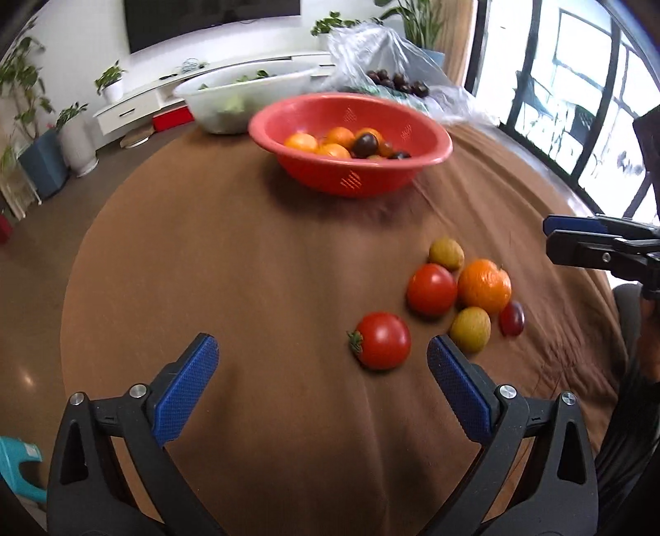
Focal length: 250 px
Operator: distance camera point [185, 238]
Robot: 0.198 metres.
Operator: Is point [154, 250] further back in the scene than point [285, 426]? Return a boolean.
Robot: True
Operator: Tell me how far into the scene point [120, 271] sits, measured from the camera.
Robot: 0.174 metres.
Operator: What's farther from the viewpoint: point [173, 122] or point [317, 459]?
Robot: Point [173, 122].
Operator: What's the depth to point [170, 131]?
Robot: 1.497 metres.
Operator: What's the length of the vector from point [120, 271] to point [173, 122]?
Robot: 1.986 metres.
Operator: If you measured straight from point [170, 131] to point [154, 250] with a ruler, what would you get?
Robot: 1.928 metres.
